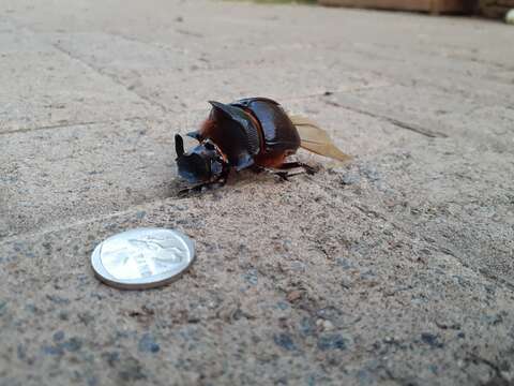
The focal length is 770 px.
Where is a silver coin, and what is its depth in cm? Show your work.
Location: (142, 257)
Endpoints: (92, 265), (194, 250)
Span in the image = √((194 - 92)² + (265 - 250)²) = 103 px
True span ≈ 2.2 cm
Distance = focal length × true span / span in the image = 770 × 2.2 / 103 = 16.4 cm
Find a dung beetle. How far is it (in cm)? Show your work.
Location: (250, 140)
Endpoints: (177, 151), (324, 132)
Span in the image = √((324 - 177)² + (151 - 132)²) = 148 px
True span ≈ 3.7 cm
Distance = focal length × true span / span in the image = 770 × 3.7 / 148 = 19.2 cm
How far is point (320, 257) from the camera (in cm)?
17.0
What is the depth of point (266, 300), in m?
0.157
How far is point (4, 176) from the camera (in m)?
0.197
